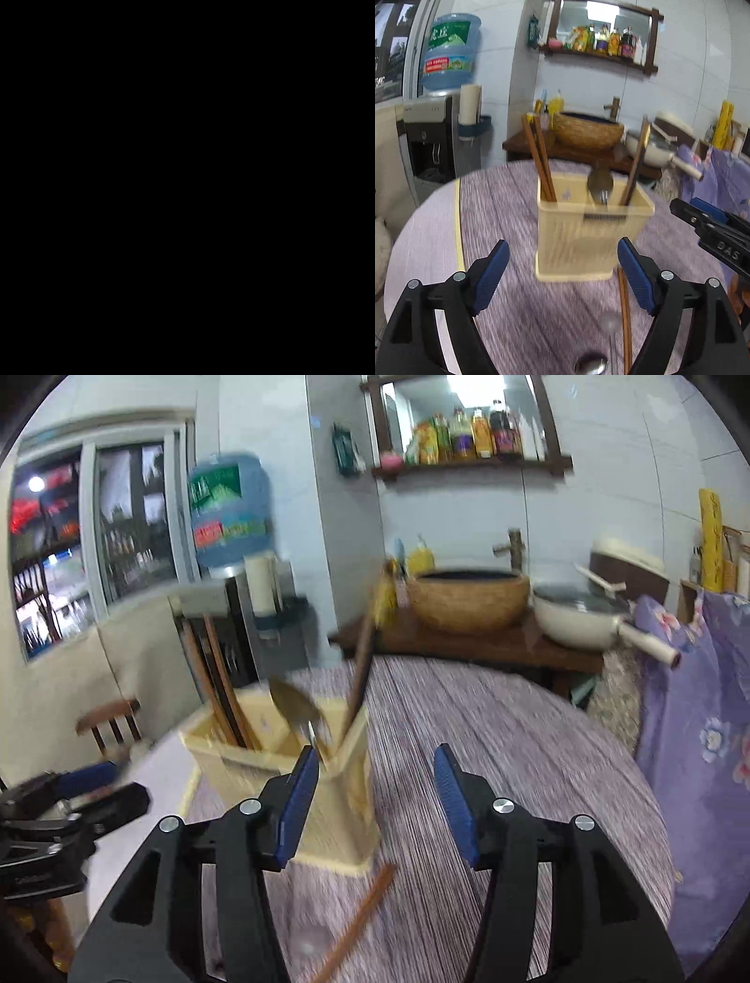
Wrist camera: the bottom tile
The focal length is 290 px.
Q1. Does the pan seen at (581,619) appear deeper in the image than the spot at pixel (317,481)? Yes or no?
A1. No

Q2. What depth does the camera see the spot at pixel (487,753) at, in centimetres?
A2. 34.7 centimetres

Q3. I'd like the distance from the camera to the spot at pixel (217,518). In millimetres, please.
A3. 671 millimetres

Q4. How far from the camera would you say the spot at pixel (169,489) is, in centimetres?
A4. 69.3 centimetres

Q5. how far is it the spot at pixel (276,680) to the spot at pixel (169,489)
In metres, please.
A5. 1.108 metres

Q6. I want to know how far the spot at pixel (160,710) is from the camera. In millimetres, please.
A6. 819 millimetres

